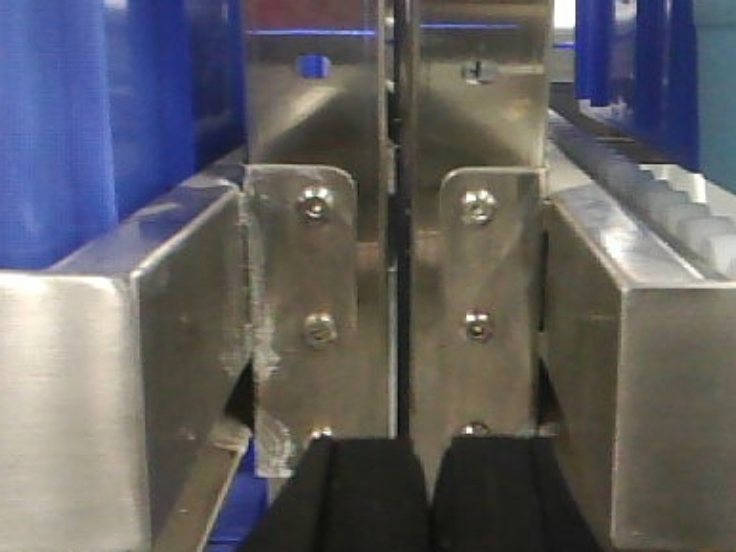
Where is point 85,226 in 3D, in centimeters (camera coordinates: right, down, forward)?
(-8.1, -1.4, 27.6)

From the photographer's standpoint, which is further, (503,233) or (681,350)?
(503,233)

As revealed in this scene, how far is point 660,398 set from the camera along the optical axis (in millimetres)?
223

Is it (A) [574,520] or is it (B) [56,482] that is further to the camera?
(B) [56,482]

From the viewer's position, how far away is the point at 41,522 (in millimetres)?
222

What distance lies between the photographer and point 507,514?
96mm

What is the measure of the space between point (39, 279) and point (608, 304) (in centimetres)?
13.3

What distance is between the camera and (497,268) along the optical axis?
33.5cm

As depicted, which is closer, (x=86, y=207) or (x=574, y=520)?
(x=574, y=520)

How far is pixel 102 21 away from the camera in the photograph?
0.261 m

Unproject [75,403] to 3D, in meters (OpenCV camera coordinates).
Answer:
(-0.065, 0.028, 0.217)

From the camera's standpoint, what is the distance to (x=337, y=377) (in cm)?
35.5

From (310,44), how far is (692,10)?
29.8 centimetres

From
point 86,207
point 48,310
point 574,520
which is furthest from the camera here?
point 86,207

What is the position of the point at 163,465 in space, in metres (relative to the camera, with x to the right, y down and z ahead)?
(-0.049, 0.045, 0.231)

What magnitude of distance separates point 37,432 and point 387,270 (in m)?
0.142

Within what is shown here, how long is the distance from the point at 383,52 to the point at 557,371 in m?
0.118

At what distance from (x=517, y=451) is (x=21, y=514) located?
0.152 metres

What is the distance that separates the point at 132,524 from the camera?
0.222 meters

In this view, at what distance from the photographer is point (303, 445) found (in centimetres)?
37.1

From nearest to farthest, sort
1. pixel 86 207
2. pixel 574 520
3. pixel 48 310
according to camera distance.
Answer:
pixel 574 520, pixel 48 310, pixel 86 207

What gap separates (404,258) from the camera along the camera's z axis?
0.330 meters

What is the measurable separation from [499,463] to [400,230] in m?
0.223
